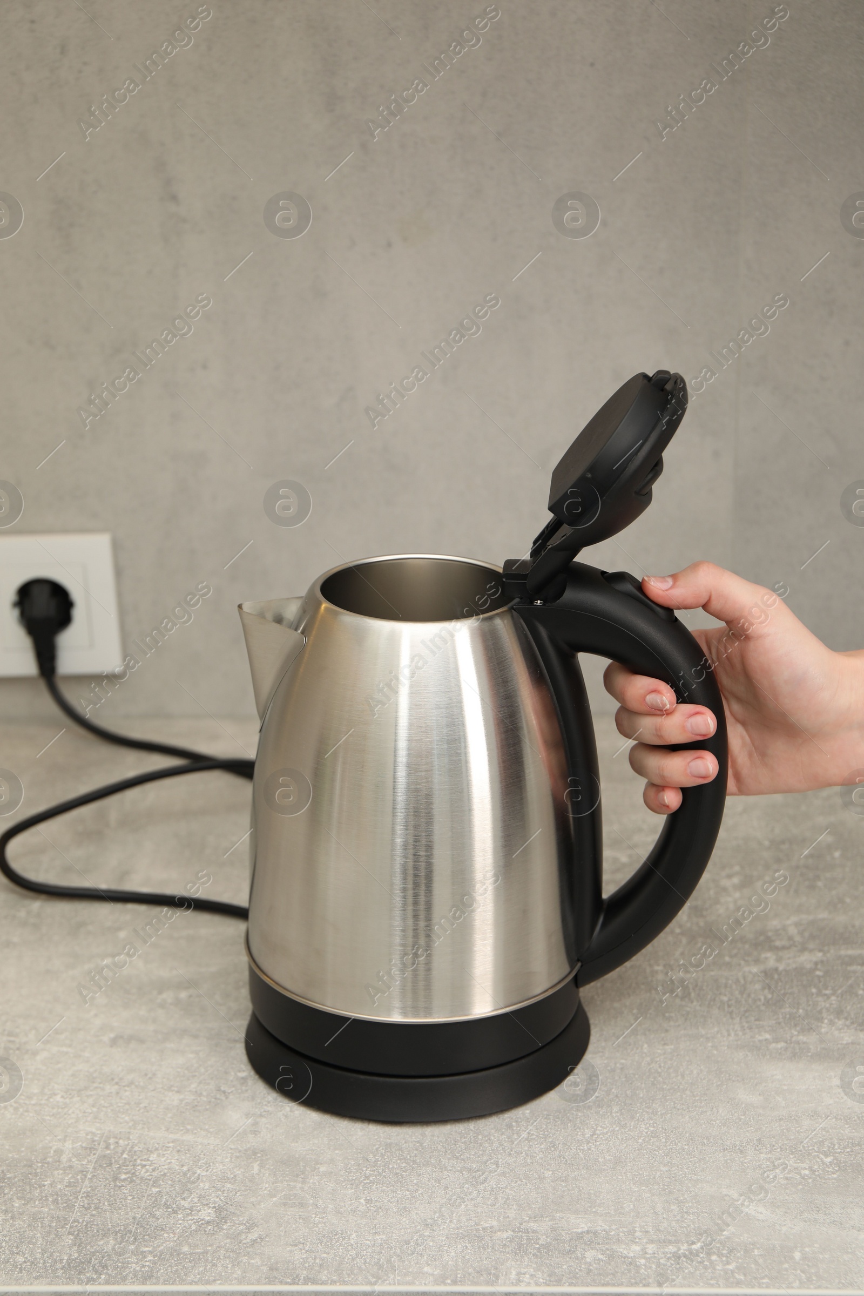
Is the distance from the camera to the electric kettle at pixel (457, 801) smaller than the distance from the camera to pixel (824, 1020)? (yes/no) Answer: Yes
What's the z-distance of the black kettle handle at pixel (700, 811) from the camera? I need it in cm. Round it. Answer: 70cm
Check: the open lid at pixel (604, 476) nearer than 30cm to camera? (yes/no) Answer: No
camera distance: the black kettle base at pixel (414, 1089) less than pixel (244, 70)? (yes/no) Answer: Yes
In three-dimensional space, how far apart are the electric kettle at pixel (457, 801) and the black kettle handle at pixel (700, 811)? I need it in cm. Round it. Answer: 11cm
